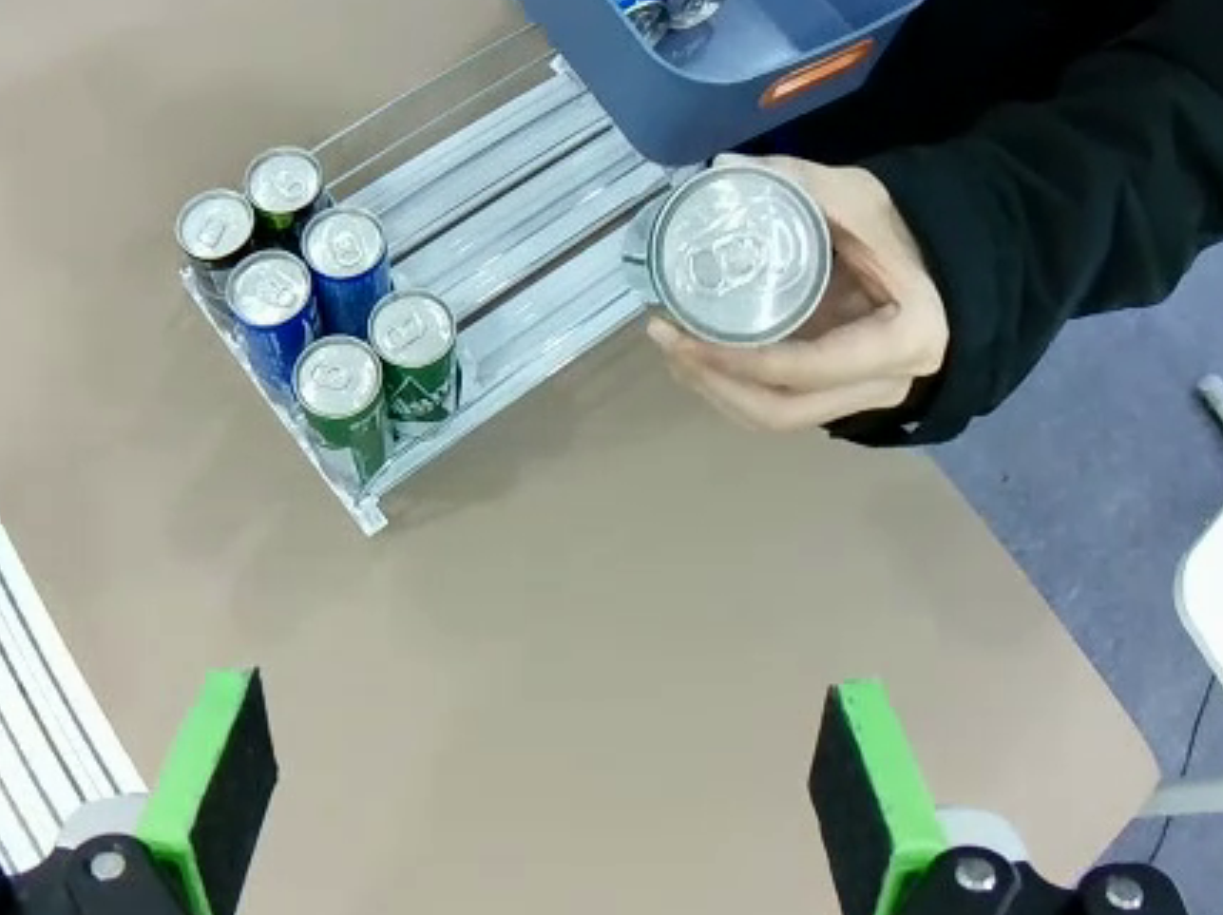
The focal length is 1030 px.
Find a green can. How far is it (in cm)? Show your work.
Pixel: (337, 371)
Edge pixels: (303, 415), (383, 405)
Span in pixels = √((383 - 303)² + (415 - 405)²) = 81 px
Actual span ≈ 4.6 cm
Distance = focal length · actual span / span in pixels = 1030 · 4.6 / 81 = 58.5 cm
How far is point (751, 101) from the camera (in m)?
0.562
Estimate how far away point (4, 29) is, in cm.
84.6
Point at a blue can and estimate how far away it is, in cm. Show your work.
Pixel: (269, 289)
Edge pixels: (241, 331), (314, 317)
Span in pixels = √((314 - 241)² + (331 - 317)²) = 74 px
Actual span ≈ 4.5 cm
Distance = focal length · actual span / span in pixels = 1030 · 4.5 / 74 = 62.6 cm
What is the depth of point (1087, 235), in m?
0.423
